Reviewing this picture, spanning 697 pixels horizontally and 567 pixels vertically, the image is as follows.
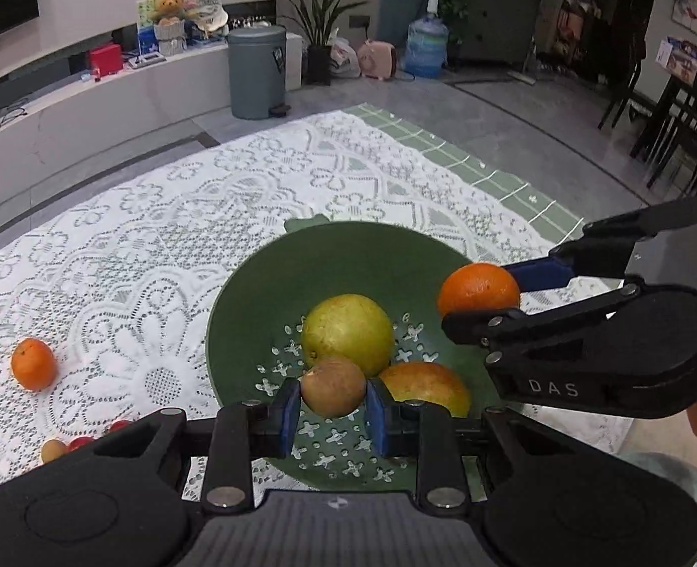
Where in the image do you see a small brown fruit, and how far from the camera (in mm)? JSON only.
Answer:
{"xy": [334, 386], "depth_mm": 141}

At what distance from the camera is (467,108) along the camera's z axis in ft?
6.072

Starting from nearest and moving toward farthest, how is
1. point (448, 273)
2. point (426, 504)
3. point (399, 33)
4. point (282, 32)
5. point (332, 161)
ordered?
1. point (426, 504)
2. point (448, 273)
3. point (332, 161)
4. point (282, 32)
5. point (399, 33)

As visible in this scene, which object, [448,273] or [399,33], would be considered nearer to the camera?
[448,273]

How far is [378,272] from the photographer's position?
294 mm

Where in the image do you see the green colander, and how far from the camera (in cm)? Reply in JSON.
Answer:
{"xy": [235, 315], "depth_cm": 23.3}

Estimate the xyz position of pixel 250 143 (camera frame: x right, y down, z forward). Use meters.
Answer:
(-0.143, -0.208, 0.516)

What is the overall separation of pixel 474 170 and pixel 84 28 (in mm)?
1720

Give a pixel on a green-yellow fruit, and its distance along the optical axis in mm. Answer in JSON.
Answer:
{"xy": [348, 334], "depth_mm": 236}

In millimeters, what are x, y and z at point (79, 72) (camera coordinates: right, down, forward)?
(-1226, -993, 1185)

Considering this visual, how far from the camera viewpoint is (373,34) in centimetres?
208.2

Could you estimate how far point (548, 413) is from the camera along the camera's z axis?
0.269m

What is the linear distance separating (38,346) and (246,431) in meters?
0.272

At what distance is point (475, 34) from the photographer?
220.7 cm

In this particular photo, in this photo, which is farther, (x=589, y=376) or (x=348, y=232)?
(x=348, y=232)

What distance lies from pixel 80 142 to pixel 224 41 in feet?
2.590

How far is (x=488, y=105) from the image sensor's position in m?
1.950

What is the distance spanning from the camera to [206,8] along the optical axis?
1.313m

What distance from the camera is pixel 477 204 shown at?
1.486 feet

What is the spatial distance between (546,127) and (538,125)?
0.217 feet

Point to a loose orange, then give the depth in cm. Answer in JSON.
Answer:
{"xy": [33, 364], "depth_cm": 21.8}
